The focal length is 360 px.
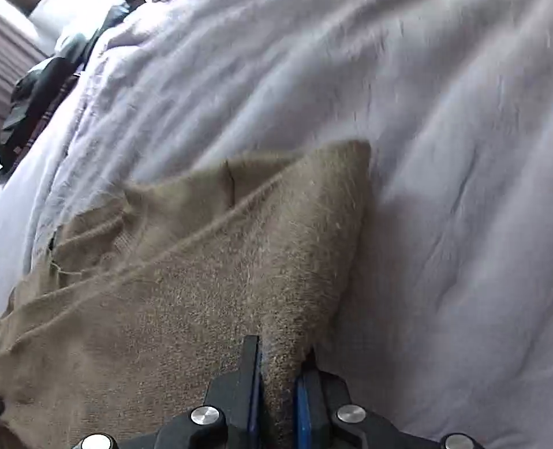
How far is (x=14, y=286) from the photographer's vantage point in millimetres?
376

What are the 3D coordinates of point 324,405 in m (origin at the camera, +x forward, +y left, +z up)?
(0.077, -0.012, -0.043)

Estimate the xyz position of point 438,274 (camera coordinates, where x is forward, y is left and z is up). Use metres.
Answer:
(0.123, -0.061, -0.018)

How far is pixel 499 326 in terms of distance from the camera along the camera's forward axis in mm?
99

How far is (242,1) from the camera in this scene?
31.9 centimetres

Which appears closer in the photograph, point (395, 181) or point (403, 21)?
point (395, 181)

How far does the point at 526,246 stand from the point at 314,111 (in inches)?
5.36

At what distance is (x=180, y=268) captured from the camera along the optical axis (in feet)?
0.615

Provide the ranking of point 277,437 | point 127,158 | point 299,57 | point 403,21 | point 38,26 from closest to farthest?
point 277,437, point 403,21, point 299,57, point 127,158, point 38,26

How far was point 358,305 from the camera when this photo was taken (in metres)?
0.130

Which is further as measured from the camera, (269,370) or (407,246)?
(407,246)

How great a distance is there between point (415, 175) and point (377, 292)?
57 mm

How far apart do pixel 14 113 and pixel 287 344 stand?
1.018m

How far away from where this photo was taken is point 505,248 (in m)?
0.108

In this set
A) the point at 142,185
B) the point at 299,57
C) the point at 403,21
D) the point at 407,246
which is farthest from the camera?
the point at 142,185

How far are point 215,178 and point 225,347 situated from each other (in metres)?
0.100

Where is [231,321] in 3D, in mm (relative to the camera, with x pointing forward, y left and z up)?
(152, 20, -43)

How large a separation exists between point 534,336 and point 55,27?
2.136m

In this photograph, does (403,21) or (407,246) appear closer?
(407,246)

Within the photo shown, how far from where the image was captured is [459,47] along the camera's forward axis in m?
0.157

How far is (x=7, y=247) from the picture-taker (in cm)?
44.2

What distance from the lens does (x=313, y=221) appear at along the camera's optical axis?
0.447ft

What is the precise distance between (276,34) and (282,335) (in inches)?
9.03
